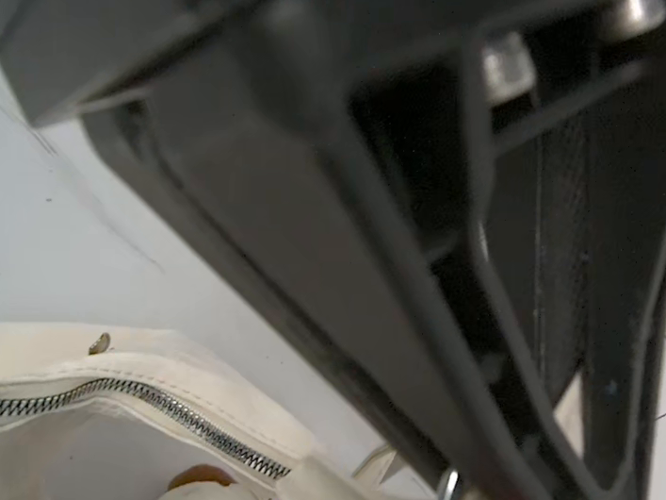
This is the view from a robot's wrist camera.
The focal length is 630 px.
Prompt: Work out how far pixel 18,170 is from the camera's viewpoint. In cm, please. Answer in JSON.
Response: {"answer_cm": 47.9}

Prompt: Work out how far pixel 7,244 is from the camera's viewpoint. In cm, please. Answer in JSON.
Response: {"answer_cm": 44.6}

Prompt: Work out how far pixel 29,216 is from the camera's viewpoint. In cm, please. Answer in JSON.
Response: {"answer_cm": 46.3}

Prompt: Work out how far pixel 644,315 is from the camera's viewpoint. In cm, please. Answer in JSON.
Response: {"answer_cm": 8.0}

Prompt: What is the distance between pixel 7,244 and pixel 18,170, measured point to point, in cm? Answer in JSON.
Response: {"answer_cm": 5.7}

